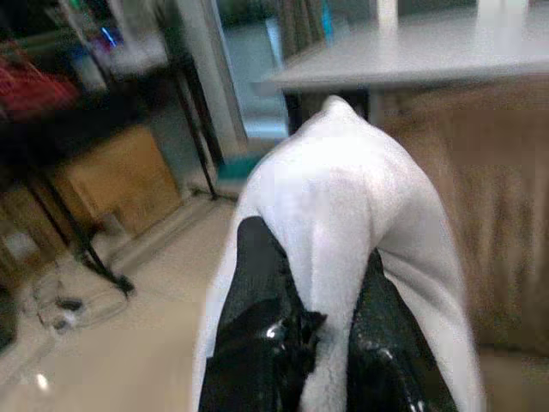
Work out how far the grey pillow at column 344, row 197 is from the camera's viewpoint. A rough figure will do.
=> 63 mm.
Check whether point column 527, row 183 lies at a greater depth than point column 29, row 76.
=> No.
I want to know how far the grey pillow at column 344, row 197 is from point column 317, row 221. A rough figure will do.
=> 7 mm.
Please report the distance between the lens and point column 509, row 318. A rough figure will do.
=> 462 mm.
